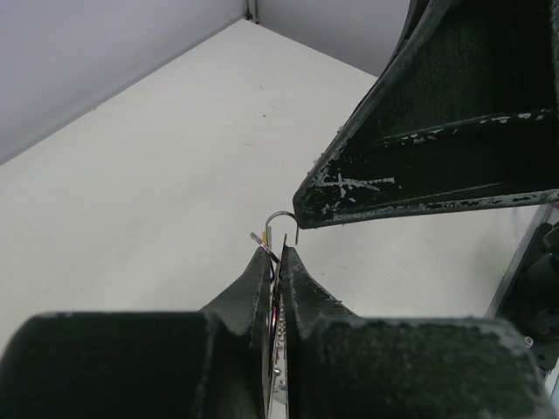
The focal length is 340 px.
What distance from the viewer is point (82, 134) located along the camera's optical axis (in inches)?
23.16

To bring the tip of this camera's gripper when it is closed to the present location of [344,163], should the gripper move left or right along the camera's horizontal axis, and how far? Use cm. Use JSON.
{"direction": "right", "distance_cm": 2.2}

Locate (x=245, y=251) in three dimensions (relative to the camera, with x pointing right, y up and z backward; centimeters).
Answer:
(-4.6, -5.2, -46.2)

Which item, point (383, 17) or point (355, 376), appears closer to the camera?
point (355, 376)

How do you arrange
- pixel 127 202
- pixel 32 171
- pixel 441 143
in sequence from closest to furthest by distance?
pixel 441 143 < pixel 127 202 < pixel 32 171

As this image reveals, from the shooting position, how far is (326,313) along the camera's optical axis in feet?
0.255

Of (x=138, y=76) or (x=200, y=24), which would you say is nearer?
(x=138, y=76)

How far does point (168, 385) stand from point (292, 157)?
533 millimetres

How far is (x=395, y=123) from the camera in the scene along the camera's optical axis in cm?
10.9

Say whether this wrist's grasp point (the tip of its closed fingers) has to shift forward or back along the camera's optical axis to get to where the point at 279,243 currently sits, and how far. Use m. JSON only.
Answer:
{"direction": "forward", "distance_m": 0.320}

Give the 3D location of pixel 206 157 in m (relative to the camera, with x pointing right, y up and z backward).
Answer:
(-0.119, 0.090, -0.554)

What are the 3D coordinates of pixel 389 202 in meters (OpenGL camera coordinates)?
(0.037, 0.004, -0.115)

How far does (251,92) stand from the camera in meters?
0.642

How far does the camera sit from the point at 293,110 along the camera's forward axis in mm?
613

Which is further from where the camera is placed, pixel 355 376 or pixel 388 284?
pixel 388 284

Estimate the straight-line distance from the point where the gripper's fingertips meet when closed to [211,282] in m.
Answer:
0.311

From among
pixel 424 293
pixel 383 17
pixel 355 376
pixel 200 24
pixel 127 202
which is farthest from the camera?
pixel 200 24

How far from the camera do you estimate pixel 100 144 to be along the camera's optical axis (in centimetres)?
57.5

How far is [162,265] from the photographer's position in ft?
1.485

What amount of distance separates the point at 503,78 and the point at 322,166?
2.32 inches

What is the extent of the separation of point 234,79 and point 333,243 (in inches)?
15.54

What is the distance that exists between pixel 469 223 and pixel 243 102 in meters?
0.425

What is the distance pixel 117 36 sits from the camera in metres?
0.617

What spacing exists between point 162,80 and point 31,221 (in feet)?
1.140

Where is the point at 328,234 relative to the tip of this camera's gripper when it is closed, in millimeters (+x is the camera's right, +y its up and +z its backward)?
(68, -11, -325)

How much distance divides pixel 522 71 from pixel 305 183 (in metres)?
0.071

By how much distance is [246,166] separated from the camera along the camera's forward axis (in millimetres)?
544
